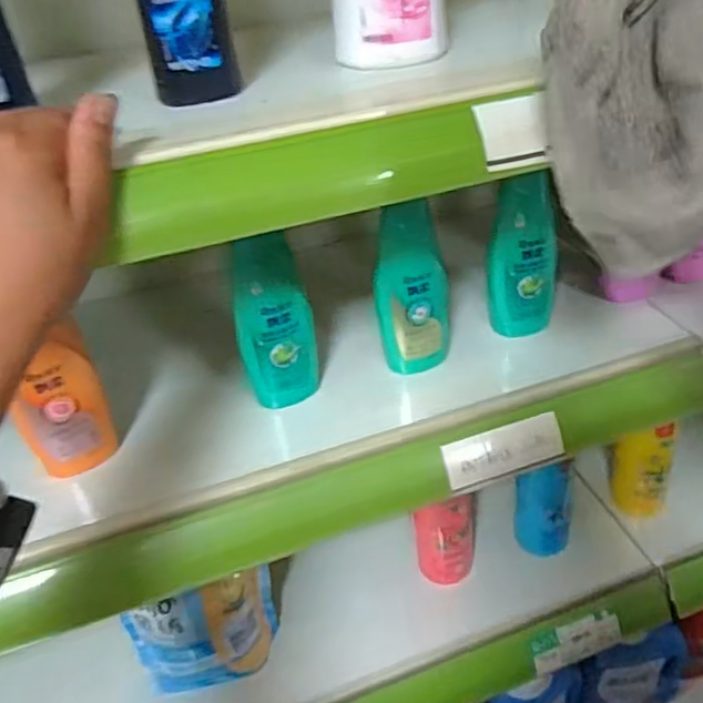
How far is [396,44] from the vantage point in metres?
0.419

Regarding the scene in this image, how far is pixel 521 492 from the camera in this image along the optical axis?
743 millimetres

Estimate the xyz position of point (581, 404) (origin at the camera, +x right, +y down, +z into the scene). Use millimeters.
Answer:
(178, 37, 529)

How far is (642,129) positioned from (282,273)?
0.936ft

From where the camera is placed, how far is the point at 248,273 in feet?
1.585

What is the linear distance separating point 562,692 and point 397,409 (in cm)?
55.8

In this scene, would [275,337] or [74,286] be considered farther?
[275,337]

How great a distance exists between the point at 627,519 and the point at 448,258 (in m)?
0.360

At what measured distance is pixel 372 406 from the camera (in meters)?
0.615

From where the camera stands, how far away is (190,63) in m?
0.393

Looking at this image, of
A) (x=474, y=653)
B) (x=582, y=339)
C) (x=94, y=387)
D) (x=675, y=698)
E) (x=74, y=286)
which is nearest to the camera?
(x=74, y=286)

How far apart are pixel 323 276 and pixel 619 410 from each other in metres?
0.360

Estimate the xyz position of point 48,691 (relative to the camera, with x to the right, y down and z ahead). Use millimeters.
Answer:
(-306, 336, 742)

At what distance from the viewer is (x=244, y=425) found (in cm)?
57.2

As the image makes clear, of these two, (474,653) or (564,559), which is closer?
(474,653)

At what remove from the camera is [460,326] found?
63.3 cm

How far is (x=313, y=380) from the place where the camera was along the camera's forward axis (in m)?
0.556

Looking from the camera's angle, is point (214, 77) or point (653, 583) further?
point (653, 583)

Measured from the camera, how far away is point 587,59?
25.7cm

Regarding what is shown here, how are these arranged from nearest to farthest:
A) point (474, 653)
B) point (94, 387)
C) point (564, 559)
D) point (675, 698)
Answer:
1. point (94, 387)
2. point (474, 653)
3. point (564, 559)
4. point (675, 698)

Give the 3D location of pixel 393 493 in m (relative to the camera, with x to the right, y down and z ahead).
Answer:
(0.030, 0.099, 0.506)

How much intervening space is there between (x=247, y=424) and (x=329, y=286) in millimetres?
244

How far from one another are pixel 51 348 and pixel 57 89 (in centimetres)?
20.6
